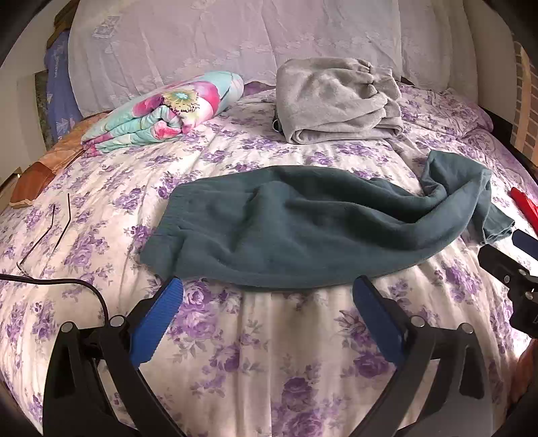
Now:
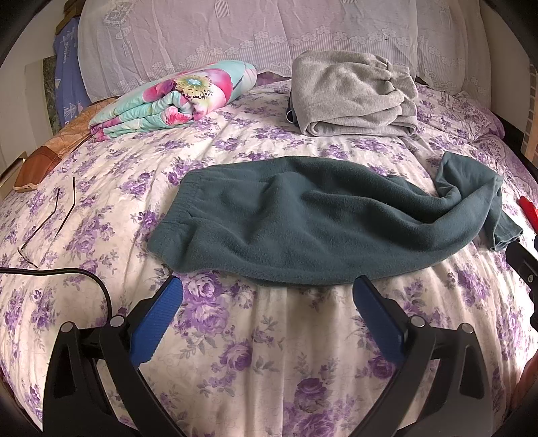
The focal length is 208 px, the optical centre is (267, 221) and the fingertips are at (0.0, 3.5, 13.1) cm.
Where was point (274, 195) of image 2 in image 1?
[258, 204]
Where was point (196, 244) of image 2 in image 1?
[185, 255]
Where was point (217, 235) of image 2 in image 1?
[204, 245]
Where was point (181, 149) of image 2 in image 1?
[170, 163]
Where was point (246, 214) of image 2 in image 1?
[232, 224]
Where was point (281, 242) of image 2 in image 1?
[265, 250]
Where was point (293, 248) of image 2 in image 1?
[276, 254]
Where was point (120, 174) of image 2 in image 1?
[112, 189]
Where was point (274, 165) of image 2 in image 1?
[259, 175]
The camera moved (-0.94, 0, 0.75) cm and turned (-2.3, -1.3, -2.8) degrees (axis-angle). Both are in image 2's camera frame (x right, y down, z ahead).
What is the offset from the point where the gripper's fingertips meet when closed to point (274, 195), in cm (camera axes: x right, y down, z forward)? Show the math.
Same point in image 1: (258, 204)
Lens distortion: small
Without the rotation = (258, 204) rotated by (2.3, 1.3, 2.8) degrees = (264, 195)
Parallax in x = 264 - 274 = -10 px
Pixels from centre = 264 - 267 = -3 px
Depth = (focal length * move right - pixels from centre * move ahead) / parallax = (208 * (-0.94) - (-3) * 0.75) / (-10) = (-195.52 - (-2.25)) / (-10) = -193.27 / (-10) = 19.3 cm
Right of the camera = (x - centre x) * depth / focal length = (274 - 267) * 19.3 / 208 = 0.6 cm
Down from the camera = (y - centre y) * depth / focal length = (195 - 221) * 19.3 / 208 = -2.4 cm
From the fingertips = (right, down, depth) - fingertips = (0.6, -2.4, 19.3) - (0.0, 3.5, 13.1) = (0.6, -5.9, 6.2) cm
Between the fingers? no
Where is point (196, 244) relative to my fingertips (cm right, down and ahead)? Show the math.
Same point in image 1: (185, 255)
Lens distortion: small
Without the rotation = (185, 255) rotated by (2.3, 1.3, 2.8) degrees = (189, 242)
Parallax in x = 189 - 196 = -7 px, too small to triangulate
Estimated depth: about 13.8 cm
Right of the camera: about -4.9 cm
Down from the camera: about 1.7 cm
From the fingertips = (right, down, depth) - fingertips = (-4.9, 1.7, 13.8) - (0.0, 3.5, 13.1) = (-4.9, -1.8, 0.7) cm
Between the fingers? maybe
